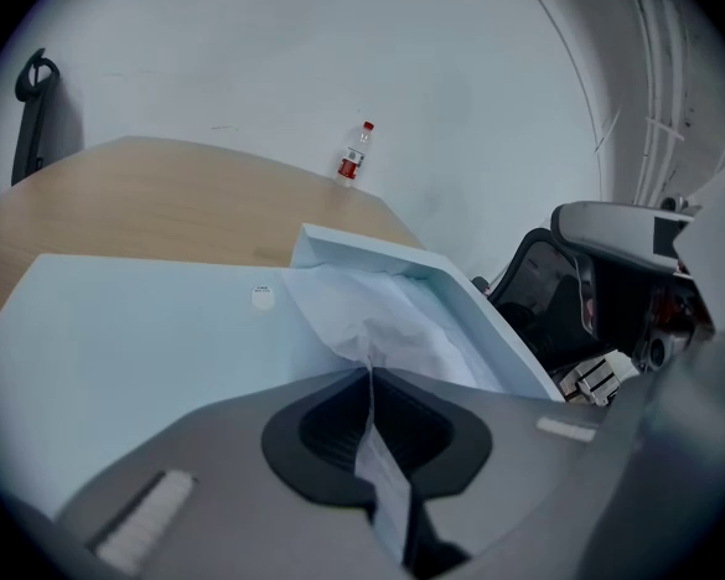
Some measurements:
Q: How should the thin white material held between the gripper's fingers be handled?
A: It should be held gently and moved slowly so that it does not tear or snag on the nearby edges.
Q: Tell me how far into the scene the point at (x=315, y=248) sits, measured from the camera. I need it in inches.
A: 6.8
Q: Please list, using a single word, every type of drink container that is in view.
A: Bottle
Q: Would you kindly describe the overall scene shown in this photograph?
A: A gripper with dark fingers is holding a thin, crumpled white sheet above an open, pale blue box-like object. A wooden tabletop lies beyond it, with a clear, red-capped bottle near the far edge against a pale background. Part of a black mesh-backed chair and some grey and black equipment are visible on the right.
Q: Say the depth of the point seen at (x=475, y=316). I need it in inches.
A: 7.8
